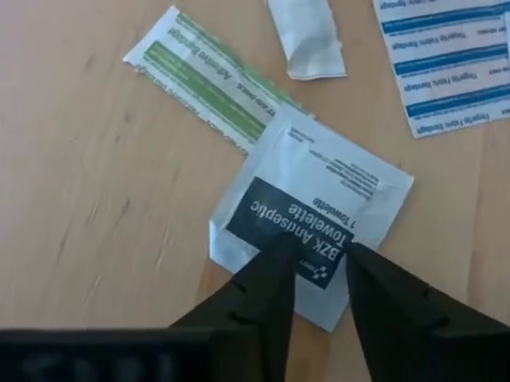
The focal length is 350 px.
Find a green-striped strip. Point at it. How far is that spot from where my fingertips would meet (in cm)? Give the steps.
Where the fingertips would meet: at (318, 256), depth ≈ 11.0 cm
Green-striped strip: at (234, 113), depth ≈ 11.1 cm
Forward = object depth − fingertip depth = 11.1 − 11.0 = 0.1 cm
Right of the fingertips ≈ -2.7 cm
Down from the fingertips ≈ -4.5 cm
Straight-line distance = √(forward² + right² + down²) = √(0.1² + (-2.7)² + (-4.5)²) = 5.2 cm
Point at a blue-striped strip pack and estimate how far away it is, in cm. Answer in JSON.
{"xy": [444, 33], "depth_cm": 12.6}
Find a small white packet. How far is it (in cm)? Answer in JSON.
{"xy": [315, 188], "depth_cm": 11.2}
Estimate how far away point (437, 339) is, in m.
0.055
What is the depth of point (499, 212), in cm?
12.0
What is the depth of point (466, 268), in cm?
11.6
